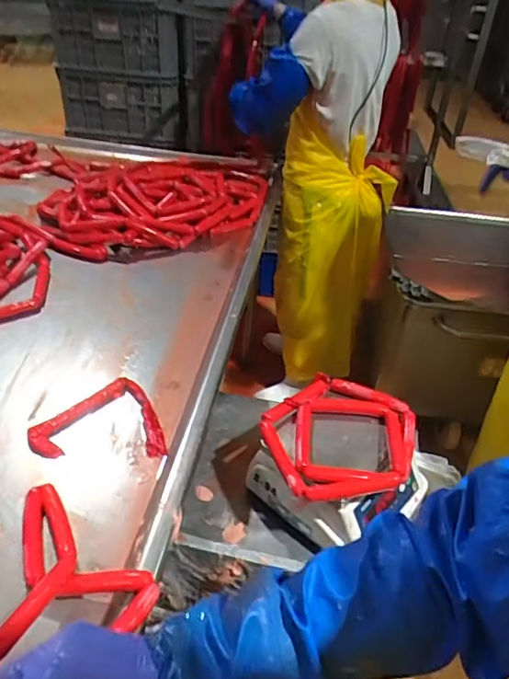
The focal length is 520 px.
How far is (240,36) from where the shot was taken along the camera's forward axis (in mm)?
1882

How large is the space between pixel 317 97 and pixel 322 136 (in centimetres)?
12.5

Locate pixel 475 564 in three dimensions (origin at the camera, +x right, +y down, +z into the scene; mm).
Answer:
(150, 153, 355)

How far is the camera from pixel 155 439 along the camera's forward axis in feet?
2.79

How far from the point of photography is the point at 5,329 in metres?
1.04

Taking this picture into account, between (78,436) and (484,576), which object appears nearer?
(484,576)

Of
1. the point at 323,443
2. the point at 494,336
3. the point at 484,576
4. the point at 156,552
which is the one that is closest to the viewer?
the point at 484,576

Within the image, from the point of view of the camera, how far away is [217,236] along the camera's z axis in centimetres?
161.9

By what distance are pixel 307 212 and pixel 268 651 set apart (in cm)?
148.1

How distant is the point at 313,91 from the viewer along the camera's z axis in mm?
1388

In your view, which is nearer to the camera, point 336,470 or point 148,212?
point 336,470

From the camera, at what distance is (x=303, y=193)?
5.436 ft

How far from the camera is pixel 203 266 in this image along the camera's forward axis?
1561mm

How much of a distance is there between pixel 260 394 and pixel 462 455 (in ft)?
2.60

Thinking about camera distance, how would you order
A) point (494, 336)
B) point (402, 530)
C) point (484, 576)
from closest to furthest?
point (484, 576) < point (402, 530) < point (494, 336)

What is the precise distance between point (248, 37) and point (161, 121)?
0.59 m

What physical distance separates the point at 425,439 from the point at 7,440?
4.827ft

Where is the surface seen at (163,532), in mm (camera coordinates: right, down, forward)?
(-123, 259, 705)

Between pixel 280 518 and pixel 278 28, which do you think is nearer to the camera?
pixel 280 518

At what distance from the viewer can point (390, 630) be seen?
39.3 centimetres

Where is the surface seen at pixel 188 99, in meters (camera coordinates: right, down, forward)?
(-0.280, -1.021, 2.230)

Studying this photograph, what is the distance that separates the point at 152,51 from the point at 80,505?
187.8 cm

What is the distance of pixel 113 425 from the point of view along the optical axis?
0.85 meters
